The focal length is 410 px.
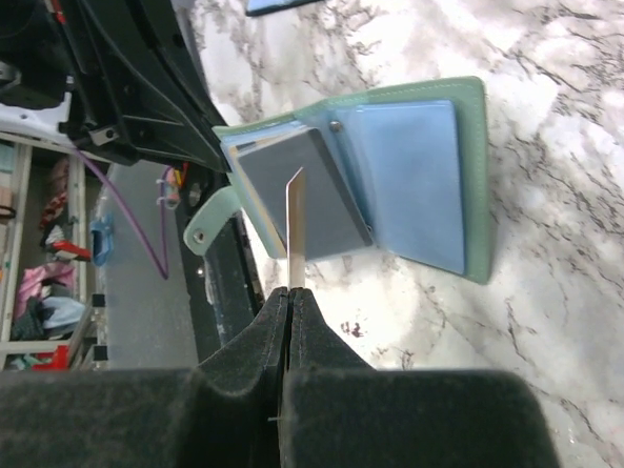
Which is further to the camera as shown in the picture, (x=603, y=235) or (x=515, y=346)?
(x=515, y=346)

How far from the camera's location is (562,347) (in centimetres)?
18.3

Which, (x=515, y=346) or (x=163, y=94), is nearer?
(x=515, y=346)

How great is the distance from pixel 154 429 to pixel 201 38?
0.659m

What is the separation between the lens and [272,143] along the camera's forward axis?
0.223 meters

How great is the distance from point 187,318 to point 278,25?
0.350m

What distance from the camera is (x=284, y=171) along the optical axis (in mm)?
231

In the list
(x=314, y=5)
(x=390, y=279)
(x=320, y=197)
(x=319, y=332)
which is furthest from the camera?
(x=314, y=5)

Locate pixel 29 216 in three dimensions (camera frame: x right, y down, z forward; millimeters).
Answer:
(-1754, -112, 2544)

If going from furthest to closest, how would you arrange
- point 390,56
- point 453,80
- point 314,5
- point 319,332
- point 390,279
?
point 314,5
point 390,56
point 390,279
point 453,80
point 319,332

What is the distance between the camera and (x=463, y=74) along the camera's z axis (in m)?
0.243

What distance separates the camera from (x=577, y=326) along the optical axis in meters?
0.180

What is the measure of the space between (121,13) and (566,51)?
234mm

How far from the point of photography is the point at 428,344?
0.782 ft

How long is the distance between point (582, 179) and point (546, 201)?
18 millimetres

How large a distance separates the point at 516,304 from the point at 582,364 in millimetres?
38

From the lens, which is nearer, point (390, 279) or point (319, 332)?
point (319, 332)

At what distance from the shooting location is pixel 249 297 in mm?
407

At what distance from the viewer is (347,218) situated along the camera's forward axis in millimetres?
242

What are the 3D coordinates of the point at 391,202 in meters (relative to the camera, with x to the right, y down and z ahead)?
(0.044, -0.017, 0.227)

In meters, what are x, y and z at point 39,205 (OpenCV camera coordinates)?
(-1.748, -0.182, 2.625)

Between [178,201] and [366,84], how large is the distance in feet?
1.186

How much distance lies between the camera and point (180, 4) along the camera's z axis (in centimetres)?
69.2
